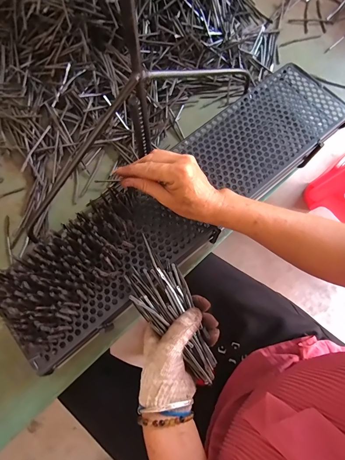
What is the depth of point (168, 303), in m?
0.325
